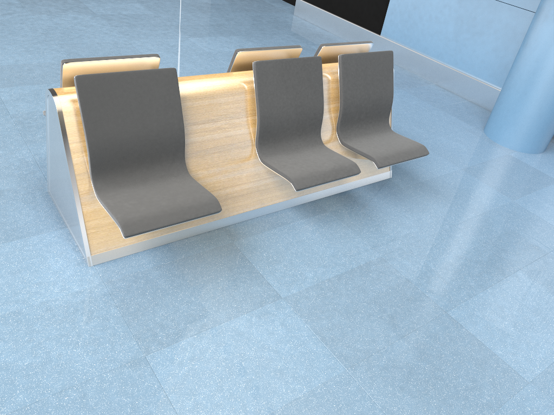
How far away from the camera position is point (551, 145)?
470cm

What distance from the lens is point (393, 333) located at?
238 cm

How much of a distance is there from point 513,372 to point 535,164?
8.50ft

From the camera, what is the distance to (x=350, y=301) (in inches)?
98.9

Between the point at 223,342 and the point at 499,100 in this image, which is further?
the point at 499,100

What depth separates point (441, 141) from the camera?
4.36 m

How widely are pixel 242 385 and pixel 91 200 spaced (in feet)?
3.75

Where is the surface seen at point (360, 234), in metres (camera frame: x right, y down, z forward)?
(0.52, 0.17, 3.01)

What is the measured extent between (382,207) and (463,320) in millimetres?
1018

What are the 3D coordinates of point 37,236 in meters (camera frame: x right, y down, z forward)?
(-1.27, 0.15, 2.55)

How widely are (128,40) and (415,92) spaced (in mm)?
3232

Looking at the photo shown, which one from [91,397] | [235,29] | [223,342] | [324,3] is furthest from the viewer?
[324,3]

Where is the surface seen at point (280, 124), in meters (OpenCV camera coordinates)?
(0.02, -0.50, 2.85)

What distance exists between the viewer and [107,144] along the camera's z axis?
2273mm

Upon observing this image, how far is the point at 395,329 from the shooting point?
240 centimetres

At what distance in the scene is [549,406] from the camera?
85.3 inches

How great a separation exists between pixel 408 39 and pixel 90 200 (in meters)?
4.81

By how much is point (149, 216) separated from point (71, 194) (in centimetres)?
49

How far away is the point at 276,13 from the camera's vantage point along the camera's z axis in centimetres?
732

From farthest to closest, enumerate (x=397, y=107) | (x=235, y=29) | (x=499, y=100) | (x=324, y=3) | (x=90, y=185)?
(x=324, y=3)
(x=235, y=29)
(x=397, y=107)
(x=499, y=100)
(x=90, y=185)

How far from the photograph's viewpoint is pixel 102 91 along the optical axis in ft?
7.24

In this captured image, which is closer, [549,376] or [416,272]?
[549,376]

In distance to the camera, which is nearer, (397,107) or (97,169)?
(97,169)
